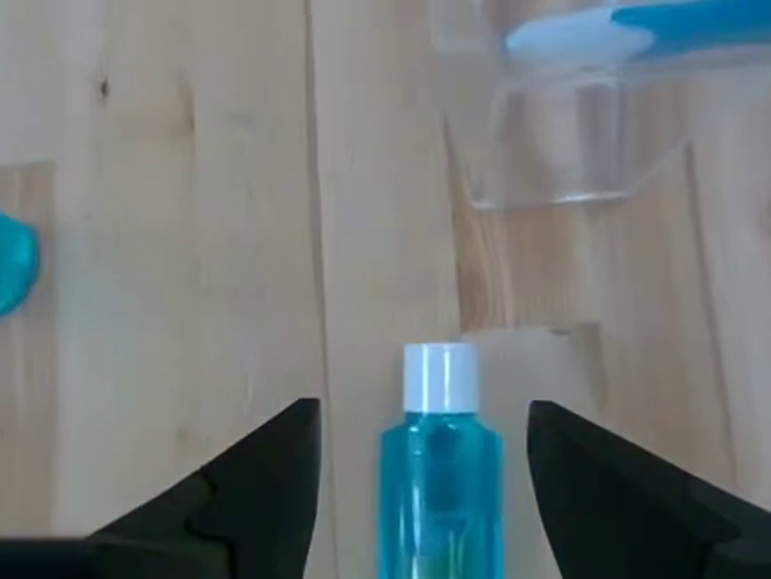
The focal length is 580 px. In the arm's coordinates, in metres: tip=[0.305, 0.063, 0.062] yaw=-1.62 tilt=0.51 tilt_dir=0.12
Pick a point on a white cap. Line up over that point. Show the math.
White cap: at (441, 379)
Spot straight below the gripper: (425, 417)
Offset right in the image ≈ 0.005 m
Offset up in the image ≈ 0.010 m
Image right, in the arm's axes = (cos(yaw), sin(yaw)) = (cos(-1.62), sin(-1.62)) = (-0.049, -0.999)
Image up, in the arm's axes = (-sin(yaw), cos(yaw)) = (0.999, -0.049)
Move = offset right * image right + offset up * image up = 0.005 * (-0.049, -0.999) + 0.010 * (0.999, -0.049) = (0.010, -0.005) m
Target = tip + move = (0.305, 0.063) + (0.010, -0.005) = (0.315, 0.058) m
Length of the move = sqrt(0.010^2 + (-0.005)^2) = 0.011 m
Lined up before the move (within 0.02 m)? 0.011 < 0.02, so yes
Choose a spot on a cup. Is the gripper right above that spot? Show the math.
Cup: at (566, 152)
Spot straight below the gripper: (425, 417)
Offset right in the image ≈ 0.046 m
Offset up in the image ≈ 0.084 m
Image right, in the arm's axes = (cos(yaw), sin(yaw)) = (cos(-1.62), sin(-1.62)) = (-0.049, -0.999)
Image up, in the arm's axes = (-sin(yaw), cos(yaw)) = (0.999, -0.049)
Move = offset right * image right + offset up * image up = 0.046 * (-0.049, -0.999) + 0.084 * (0.999, -0.049) = (0.082, -0.050) m
Target = tip + move = (0.305, 0.063) + (0.082, -0.050) = (0.387, 0.013) m
Length of the move = sqrt(0.082^2 + (-0.050)^2) = 0.096 m
Lined up (within 0.02 m)? 0.096 >= 0.02, so no
